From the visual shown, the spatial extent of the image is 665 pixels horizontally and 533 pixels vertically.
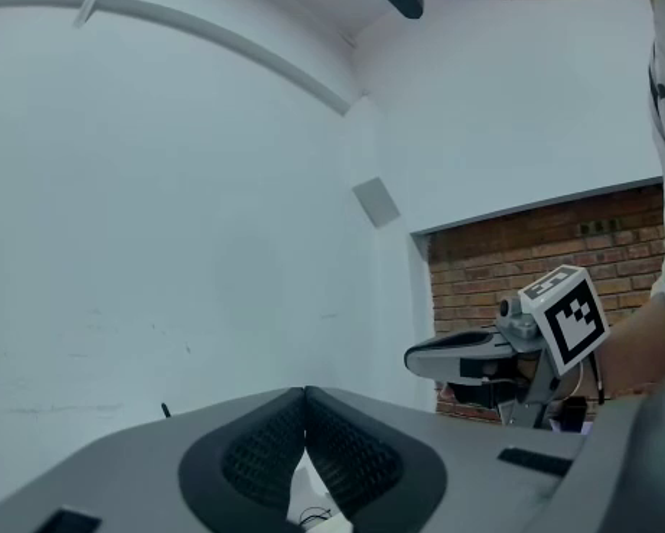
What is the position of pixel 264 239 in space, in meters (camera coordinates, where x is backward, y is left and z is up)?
(-0.649, 0.207, 0.087)

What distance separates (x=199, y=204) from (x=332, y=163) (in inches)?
26.35

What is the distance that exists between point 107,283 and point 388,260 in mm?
1078

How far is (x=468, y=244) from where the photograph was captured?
1044 millimetres

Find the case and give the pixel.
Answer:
(315, 509)

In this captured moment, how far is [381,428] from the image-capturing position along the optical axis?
65 mm

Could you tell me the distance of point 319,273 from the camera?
795 mm

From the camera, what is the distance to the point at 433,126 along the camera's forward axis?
1.019 meters

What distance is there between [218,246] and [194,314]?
19.1 cm

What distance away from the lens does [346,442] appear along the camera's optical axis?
0.231ft

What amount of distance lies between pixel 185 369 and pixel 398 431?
1.780 feet

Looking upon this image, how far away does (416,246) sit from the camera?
112.8 cm

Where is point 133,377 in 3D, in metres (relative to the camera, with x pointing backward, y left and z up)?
(-0.324, 0.430, -0.240)

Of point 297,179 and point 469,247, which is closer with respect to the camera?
point 297,179

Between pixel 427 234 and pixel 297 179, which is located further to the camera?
pixel 427 234

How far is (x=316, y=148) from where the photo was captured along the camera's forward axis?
92.5cm

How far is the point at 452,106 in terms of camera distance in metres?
0.960

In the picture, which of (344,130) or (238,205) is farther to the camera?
(344,130)
